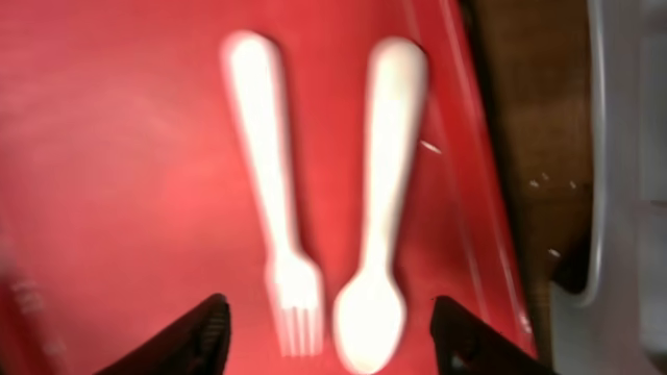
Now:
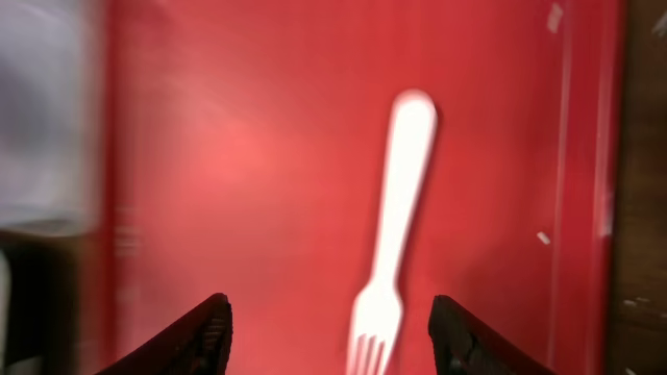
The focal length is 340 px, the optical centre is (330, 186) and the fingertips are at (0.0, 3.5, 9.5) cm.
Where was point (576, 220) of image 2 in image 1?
[456, 114]
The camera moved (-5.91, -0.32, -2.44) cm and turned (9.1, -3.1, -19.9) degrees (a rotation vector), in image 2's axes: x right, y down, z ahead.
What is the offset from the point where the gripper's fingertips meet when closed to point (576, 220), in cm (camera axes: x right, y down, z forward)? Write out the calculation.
In image 1: (456, 114)
Lens distortion: small
Without the rotation = (456, 114) rotated by (-9.1, 3.1, 19.9) degrees = (484, 218)
Shift in x = 484 - 576 = -92 px
Pixels from centre = 484 - 330 = 154 px
Depth = (focal length * move right - pixels from centre * move ahead) / shift = (340 * (-5.91) - 154 * (-2.44)) / (-92) = (-2009.4 - (-375.76)) / (-92) = -1633.64 / (-92) = 17.8 cm
Right of the camera ~ 13.1 cm
Down from the camera ~ 1.8 cm
From the fingertips = (right, down, depth) - fingertips = (13.1, 1.8, 17.8) - (0.0, 3.5, 9.5) = (13.1, -1.7, 8.3) cm
Between the fingers? no
